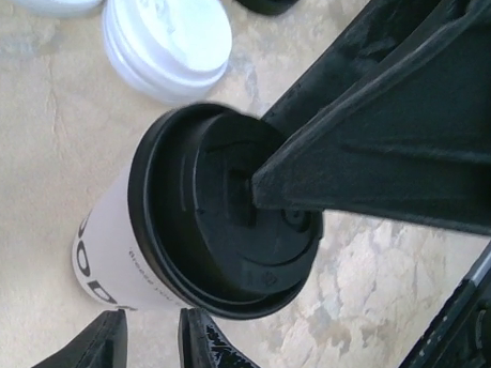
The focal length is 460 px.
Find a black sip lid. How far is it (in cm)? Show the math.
Location: (233, 251)
Edge pixels: (173, 113), (270, 313)
Size in pixels = sqrt((270 - 173)^2 + (313 - 113)^2) = 222 px
True size: about 8.3 cm
Distance from the camera = focal length * true size / size in pixels = 460 * 8.3 / 222 = 17.2 cm
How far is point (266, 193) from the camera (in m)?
0.156
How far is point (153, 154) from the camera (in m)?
0.163
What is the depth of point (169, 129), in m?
0.166
